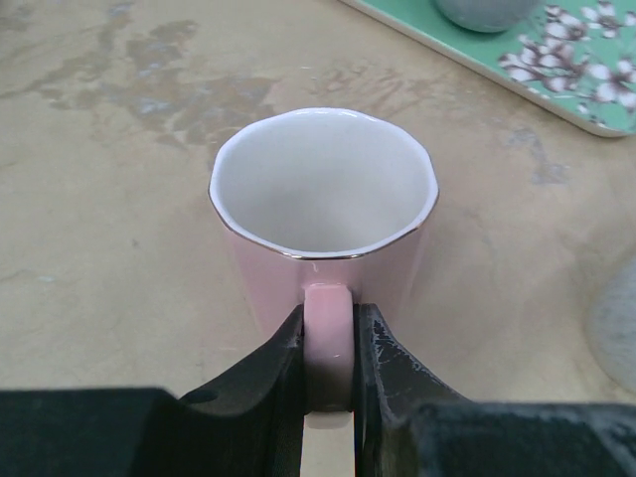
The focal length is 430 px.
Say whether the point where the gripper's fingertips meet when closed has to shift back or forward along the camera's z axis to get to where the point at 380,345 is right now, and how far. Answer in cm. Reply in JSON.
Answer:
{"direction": "back", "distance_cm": 4.5}

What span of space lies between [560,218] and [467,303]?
0.103 m

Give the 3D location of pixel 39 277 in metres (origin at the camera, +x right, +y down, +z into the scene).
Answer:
(-0.167, 0.024, 0.275)

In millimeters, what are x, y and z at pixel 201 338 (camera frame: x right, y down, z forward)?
(-68, 59, 262)

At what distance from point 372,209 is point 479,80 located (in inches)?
8.95

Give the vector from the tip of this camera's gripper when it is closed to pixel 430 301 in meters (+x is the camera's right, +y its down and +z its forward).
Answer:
(0.066, 0.015, 0.124)

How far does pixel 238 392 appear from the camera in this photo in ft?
0.259

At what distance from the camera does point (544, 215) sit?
0.298 m

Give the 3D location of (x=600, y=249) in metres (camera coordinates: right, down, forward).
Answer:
(0.205, 0.008, 0.289)

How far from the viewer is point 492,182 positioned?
0.308m

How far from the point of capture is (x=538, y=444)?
1.17 inches

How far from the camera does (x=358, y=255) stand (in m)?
0.130

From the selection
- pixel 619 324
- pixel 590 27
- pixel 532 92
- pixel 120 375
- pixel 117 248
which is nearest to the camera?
pixel 619 324

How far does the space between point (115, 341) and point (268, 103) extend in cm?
19.4

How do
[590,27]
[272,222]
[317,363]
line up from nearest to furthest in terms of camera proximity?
1. [317,363]
2. [272,222]
3. [590,27]

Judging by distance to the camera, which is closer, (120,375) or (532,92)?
(120,375)

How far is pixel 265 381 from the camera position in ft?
0.281

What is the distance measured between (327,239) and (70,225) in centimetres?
18.5

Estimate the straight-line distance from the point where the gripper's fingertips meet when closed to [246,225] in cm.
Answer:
5.1

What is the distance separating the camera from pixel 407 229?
137 mm

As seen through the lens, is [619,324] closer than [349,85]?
Yes

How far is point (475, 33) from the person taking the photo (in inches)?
14.17

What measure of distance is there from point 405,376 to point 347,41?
1.095 feet

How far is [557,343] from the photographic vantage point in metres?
0.263

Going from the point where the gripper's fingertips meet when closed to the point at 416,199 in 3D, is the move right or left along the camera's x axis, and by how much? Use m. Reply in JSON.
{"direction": "right", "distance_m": 0.030}

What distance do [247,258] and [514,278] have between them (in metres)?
0.210

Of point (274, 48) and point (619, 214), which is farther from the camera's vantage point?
point (274, 48)
